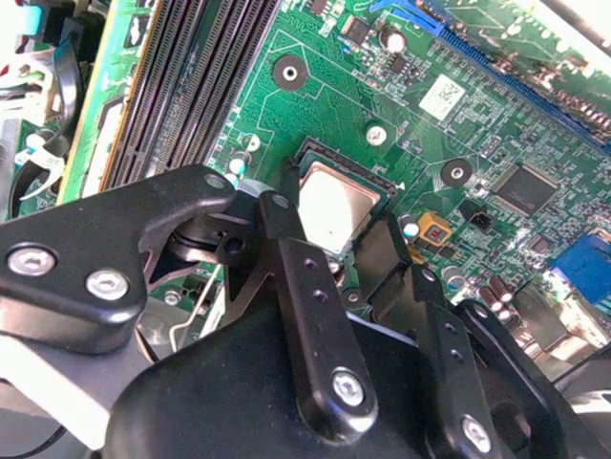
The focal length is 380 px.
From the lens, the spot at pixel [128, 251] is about 7.1cm away.
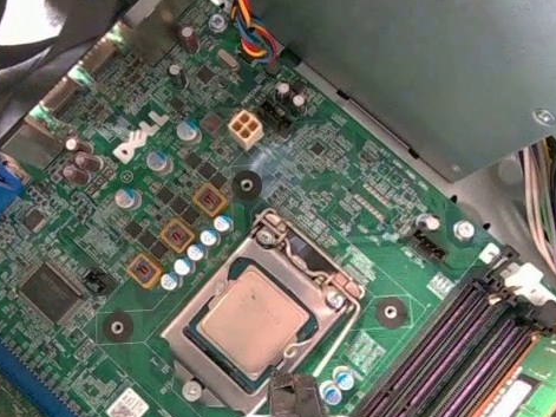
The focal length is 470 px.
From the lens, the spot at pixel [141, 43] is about 18.0cm away.
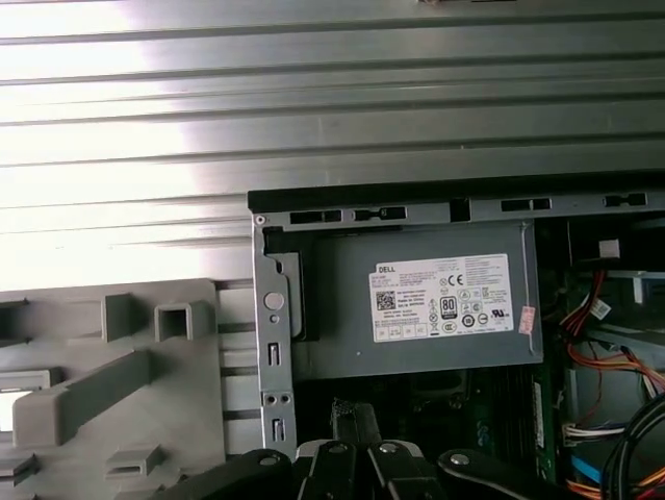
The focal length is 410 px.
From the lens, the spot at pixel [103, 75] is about 38.6cm away.
